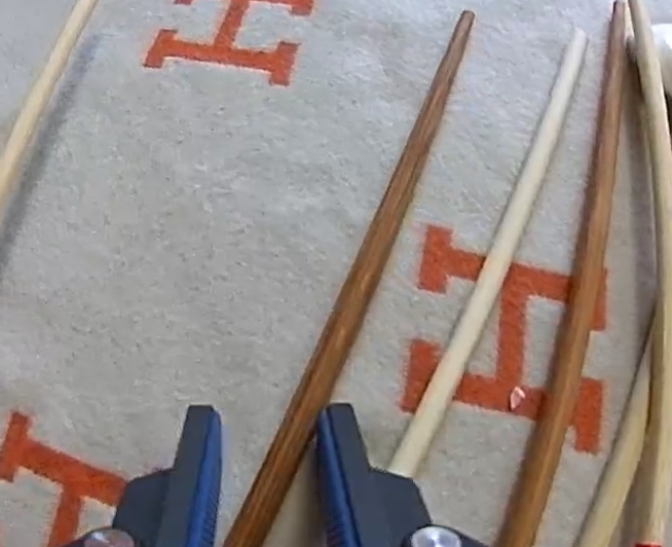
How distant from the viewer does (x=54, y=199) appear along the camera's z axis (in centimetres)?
15.6

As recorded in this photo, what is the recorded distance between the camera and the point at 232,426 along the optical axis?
0.13 metres

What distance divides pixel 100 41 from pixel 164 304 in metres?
0.10

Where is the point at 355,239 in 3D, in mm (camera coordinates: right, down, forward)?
(5, -8, 148)

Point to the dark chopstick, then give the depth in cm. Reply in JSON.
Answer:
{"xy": [377, 236], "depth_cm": 14.8}

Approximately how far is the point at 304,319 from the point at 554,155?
0.08 meters

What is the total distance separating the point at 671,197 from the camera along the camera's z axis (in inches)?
5.40

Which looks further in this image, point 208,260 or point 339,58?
point 339,58

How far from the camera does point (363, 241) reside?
14.8 cm

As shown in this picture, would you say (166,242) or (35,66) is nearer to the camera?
(166,242)

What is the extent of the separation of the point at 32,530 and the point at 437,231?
4.63 inches

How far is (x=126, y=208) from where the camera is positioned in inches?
6.07

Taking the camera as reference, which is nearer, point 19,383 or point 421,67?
point 19,383

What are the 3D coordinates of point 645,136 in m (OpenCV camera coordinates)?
(0.087, -0.037, 0.158)

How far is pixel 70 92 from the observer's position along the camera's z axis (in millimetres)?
172

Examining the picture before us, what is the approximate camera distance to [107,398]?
0.13m

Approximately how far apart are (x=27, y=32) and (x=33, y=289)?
9.9cm

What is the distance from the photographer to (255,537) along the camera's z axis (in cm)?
12.1
